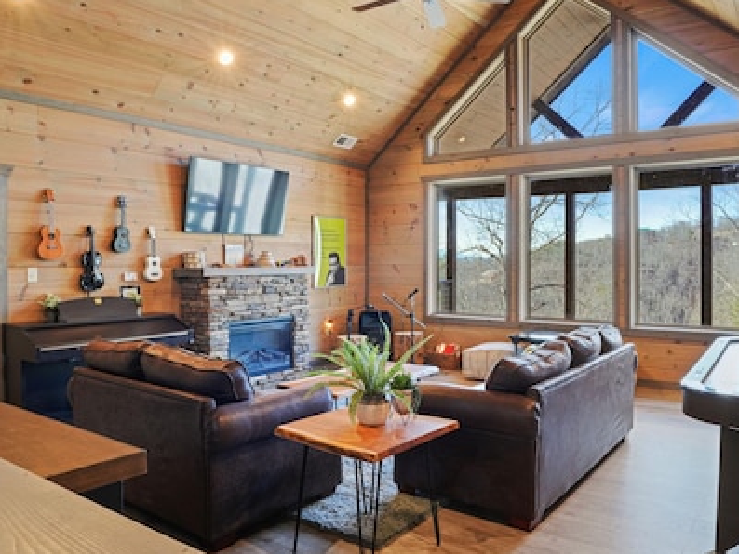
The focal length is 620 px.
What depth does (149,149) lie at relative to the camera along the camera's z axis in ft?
20.7

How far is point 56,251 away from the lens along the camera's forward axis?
561 centimetres

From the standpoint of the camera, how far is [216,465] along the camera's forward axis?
2.97 m

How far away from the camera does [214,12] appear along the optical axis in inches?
212

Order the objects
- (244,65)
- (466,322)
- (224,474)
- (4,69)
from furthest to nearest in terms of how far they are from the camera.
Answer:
1. (466,322)
2. (244,65)
3. (4,69)
4. (224,474)

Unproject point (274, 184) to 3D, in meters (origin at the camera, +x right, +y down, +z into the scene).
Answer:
(-1.09, -1.08, 7.29)

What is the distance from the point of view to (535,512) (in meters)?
3.14

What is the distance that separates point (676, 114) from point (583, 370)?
159 inches

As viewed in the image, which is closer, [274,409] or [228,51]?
[274,409]

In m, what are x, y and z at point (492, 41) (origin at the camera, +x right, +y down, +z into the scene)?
(1.53, -2.91, 7.49)

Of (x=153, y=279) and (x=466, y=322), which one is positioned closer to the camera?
(x=153, y=279)

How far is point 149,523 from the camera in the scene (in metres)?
3.35

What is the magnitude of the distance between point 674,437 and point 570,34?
187 inches

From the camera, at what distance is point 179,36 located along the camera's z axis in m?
5.50

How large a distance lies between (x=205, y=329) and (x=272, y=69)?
8.90 ft

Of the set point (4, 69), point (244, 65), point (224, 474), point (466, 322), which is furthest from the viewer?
point (466, 322)

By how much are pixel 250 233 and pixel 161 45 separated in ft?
7.54

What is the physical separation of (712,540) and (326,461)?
2.04m

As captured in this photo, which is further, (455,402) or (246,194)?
(246,194)

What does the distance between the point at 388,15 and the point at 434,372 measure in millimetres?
3754

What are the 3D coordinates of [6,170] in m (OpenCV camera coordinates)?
(-2.97, -0.89, 5.30)

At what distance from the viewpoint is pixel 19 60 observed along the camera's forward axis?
5.10 m

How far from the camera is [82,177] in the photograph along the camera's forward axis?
19.1ft
